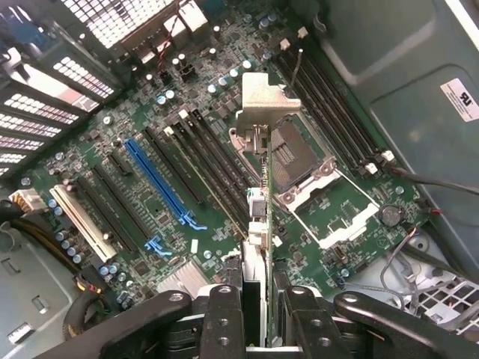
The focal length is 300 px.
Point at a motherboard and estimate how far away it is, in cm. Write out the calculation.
Position in the image: (145, 187)
Endpoints: (102, 275), (353, 96)
Size in the image = sqrt((353 - 102)^2 + (275 - 96)^2) = 308 px
Real size ≈ 30.5 cm
Distance from the camera = focal length * real size / size in the image = 300 * 30.5 / 308 = 29.7 cm
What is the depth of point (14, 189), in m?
0.29
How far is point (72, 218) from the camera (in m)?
0.27
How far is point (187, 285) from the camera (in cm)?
28.4
